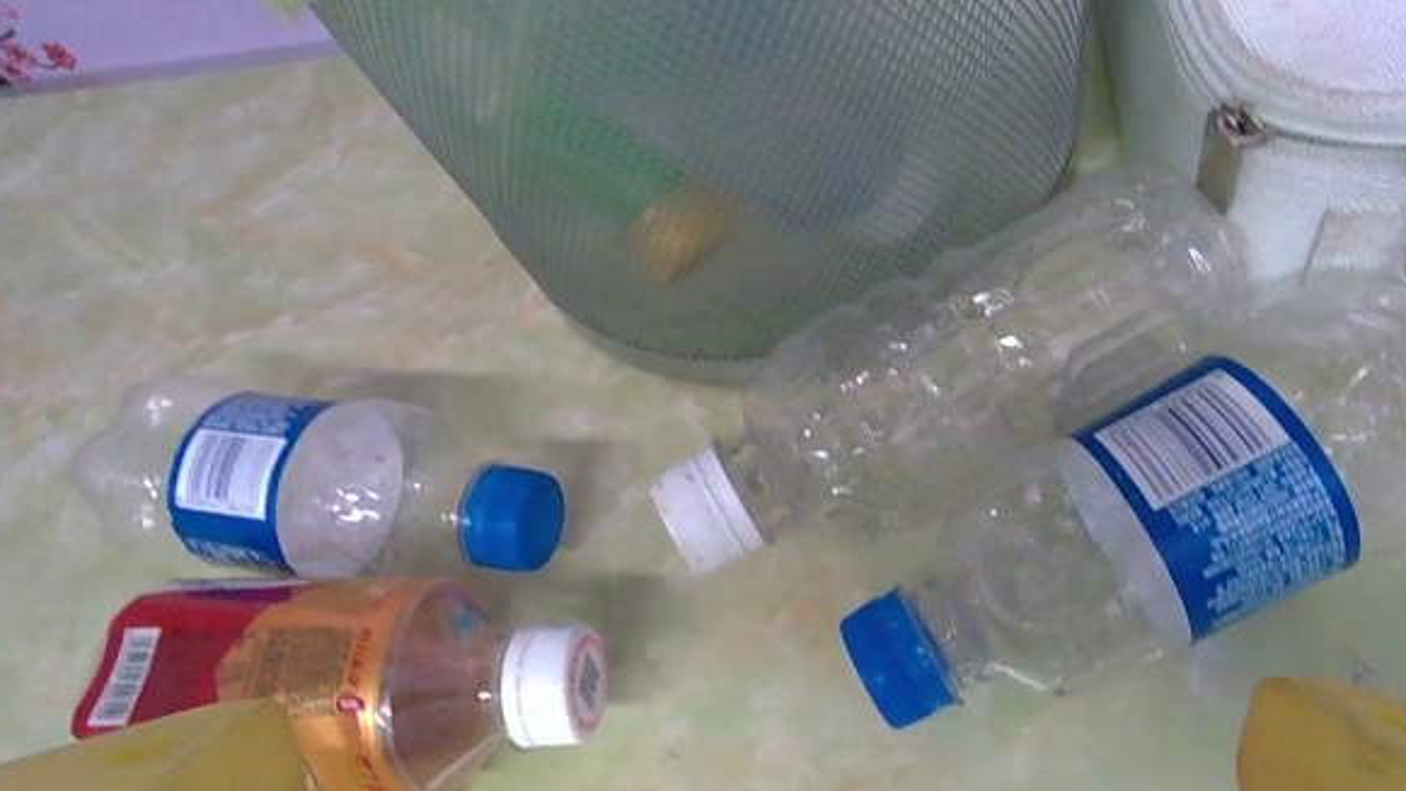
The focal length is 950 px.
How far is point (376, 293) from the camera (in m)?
0.39
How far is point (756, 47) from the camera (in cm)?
19.7
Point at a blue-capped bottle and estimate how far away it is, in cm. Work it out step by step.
Pixel: (1327, 441)
Opposite edges: (1116, 412), (1240, 617)
Size in the image = sqrt((1240 - 1116)^2 + (617 - 412)^2) = 240 px
Physical size ≈ 5.1 cm
Distance from the camera = focal length * physical size / size in the image = 950 * 5.1 / 240 = 20.2 cm
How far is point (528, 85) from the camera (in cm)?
20.9
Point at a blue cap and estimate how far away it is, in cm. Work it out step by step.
Pixel: (901, 664)
Opposite edges: (869, 601), (927, 715)
Size in the image = sqrt((927 - 869)^2 + (715 - 601)^2) = 128 px
Physical size ≈ 2.9 cm
Distance from the camera = focal length * physical size / size in the image = 950 * 2.9 / 128 = 21.5 cm
